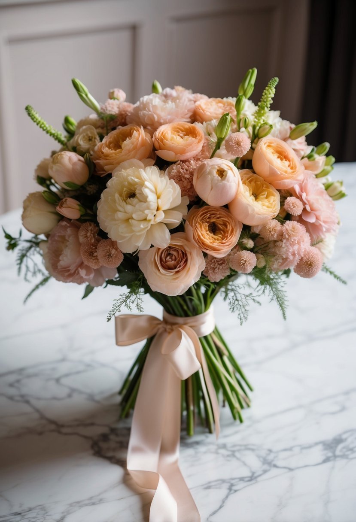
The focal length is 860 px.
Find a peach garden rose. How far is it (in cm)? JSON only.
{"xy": [172, 265], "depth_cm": 92.2}
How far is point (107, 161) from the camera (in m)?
0.946
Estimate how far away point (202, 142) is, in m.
0.935
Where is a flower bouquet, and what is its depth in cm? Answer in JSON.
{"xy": [181, 244], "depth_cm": 92.6}
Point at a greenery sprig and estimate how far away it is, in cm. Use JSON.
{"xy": [45, 125], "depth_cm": 102.6}
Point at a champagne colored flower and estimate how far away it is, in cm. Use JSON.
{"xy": [140, 207], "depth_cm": 89.1}
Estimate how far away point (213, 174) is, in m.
0.900
